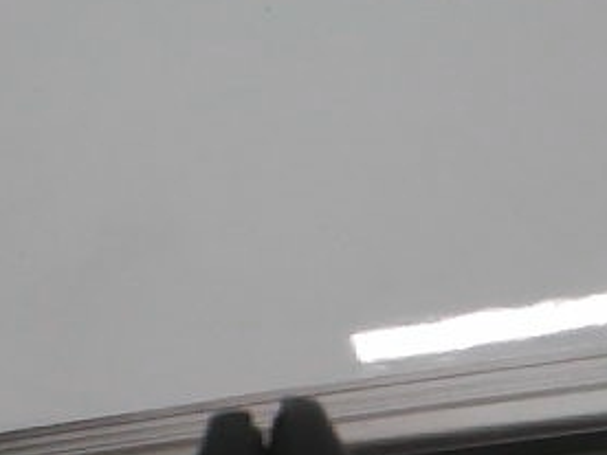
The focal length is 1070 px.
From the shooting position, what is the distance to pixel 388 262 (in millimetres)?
301

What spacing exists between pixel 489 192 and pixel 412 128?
0.028m

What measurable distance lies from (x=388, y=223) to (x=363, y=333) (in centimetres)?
3.1

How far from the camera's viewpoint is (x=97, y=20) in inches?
12.65

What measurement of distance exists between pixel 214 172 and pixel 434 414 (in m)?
0.092

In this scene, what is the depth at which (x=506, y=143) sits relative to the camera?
300mm

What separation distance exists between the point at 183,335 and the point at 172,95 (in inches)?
2.77

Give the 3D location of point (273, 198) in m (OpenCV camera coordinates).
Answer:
(-0.009, -0.008, 0.307)

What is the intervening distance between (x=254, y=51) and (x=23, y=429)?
128 millimetres

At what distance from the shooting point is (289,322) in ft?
0.994

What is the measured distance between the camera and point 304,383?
0.985 ft

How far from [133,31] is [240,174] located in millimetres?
55

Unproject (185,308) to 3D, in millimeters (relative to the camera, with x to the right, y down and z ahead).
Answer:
(-34, 23, 308)

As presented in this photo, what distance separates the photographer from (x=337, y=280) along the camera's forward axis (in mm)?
302

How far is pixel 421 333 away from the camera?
11.72 inches

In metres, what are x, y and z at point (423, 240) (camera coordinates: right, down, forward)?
(0.033, 0.004, 0.300)

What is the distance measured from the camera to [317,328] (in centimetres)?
30.2

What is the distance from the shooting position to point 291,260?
305mm
